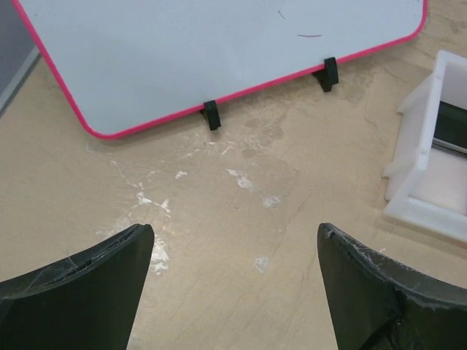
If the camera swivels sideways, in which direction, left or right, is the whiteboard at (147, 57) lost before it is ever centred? right
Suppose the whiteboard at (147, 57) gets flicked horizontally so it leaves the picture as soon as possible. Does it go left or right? left
